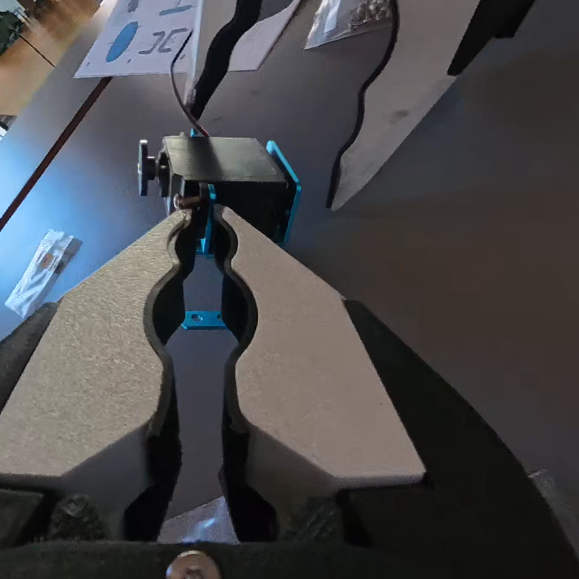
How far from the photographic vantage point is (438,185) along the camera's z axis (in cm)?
18.2

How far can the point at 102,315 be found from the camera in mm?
88

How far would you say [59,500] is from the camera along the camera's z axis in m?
0.06

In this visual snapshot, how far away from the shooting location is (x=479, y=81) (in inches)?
7.67

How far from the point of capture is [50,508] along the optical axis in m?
0.06

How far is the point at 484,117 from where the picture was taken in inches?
7.32

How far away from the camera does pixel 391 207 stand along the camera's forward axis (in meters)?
0.19

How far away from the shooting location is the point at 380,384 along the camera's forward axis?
0.271ft
